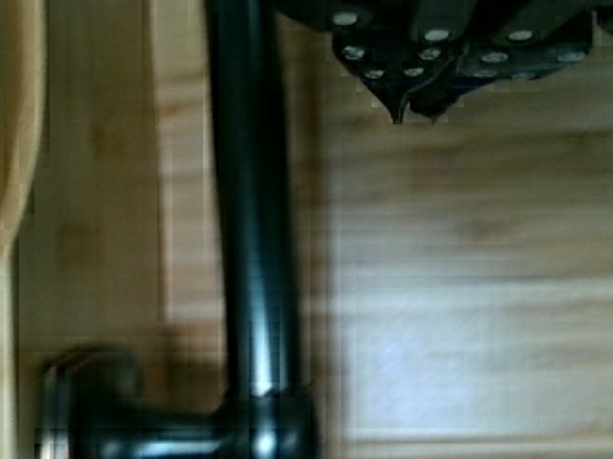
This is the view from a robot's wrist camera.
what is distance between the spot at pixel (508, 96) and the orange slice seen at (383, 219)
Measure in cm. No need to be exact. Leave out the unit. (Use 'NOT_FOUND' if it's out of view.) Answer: NOT_FOUND
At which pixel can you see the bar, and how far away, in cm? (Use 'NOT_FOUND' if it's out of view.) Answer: (255, 220), 16 centimetres
